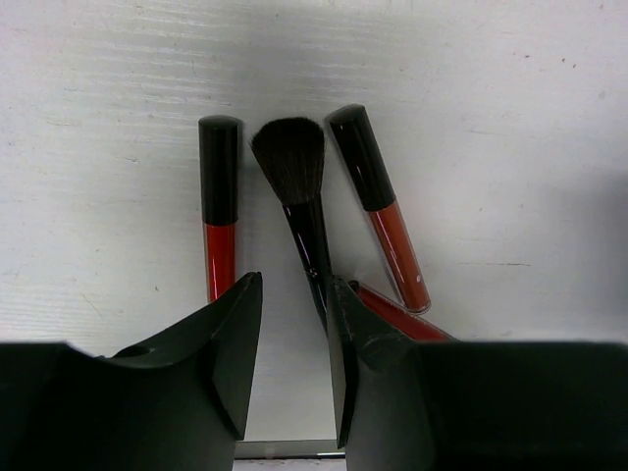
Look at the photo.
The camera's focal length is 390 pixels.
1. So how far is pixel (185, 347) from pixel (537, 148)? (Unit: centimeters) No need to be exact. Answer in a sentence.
It's about 15 centimeters.
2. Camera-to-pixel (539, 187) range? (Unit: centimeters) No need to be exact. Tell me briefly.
Close to 16 centimeters.
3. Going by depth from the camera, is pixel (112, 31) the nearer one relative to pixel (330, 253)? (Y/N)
Y.
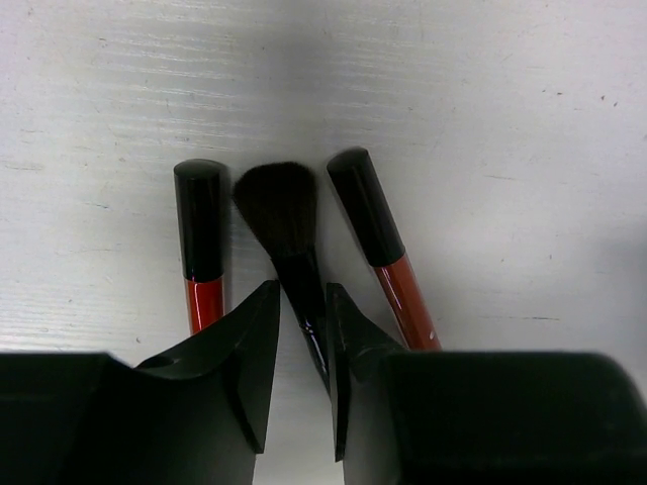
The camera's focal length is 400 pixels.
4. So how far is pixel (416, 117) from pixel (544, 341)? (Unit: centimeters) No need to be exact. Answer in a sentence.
It's about 13 centimeters.
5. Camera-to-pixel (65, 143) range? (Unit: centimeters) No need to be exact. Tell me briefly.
Close to 12 centimeters.
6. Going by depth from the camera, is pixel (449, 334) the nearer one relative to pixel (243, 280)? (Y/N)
N.
